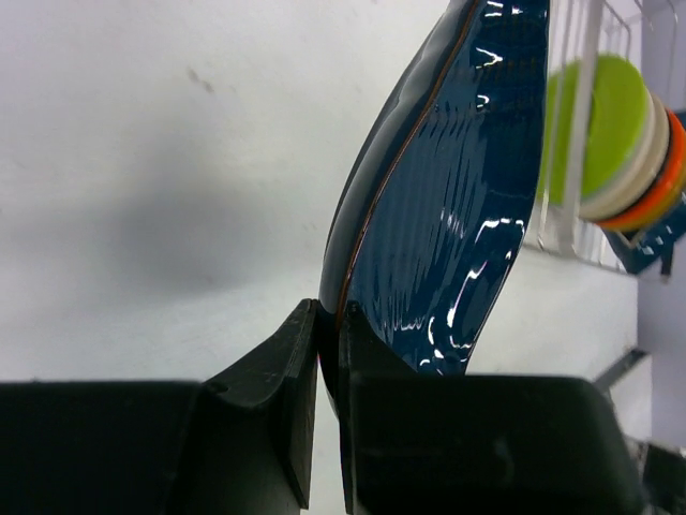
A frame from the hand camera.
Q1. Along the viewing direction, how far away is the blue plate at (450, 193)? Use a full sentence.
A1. Seen from the camera, the blue plate at (450, 193) lies at a depth of 0.189 m.

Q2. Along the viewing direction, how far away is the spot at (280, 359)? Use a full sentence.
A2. Seen from the camera, the spot at (280, 359) lies at a depth of 0.091 m.

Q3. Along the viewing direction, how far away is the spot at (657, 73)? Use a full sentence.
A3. Seen from the camera, the spot at (657, 73) lies at a depth of 0.745 m.

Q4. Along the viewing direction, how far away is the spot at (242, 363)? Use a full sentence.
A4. Seen from the camera, the spot at (242, 363) lies at a depth of 0.090 m.

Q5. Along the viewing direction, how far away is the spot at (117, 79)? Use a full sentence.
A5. Seen from the camera, the spot at (117, 79) lies at a depth of 0.252 m.

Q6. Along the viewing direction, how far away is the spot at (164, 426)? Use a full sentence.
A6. Seen from the camera, the spot at (164, 426) lies at a depth of 0.033 m.

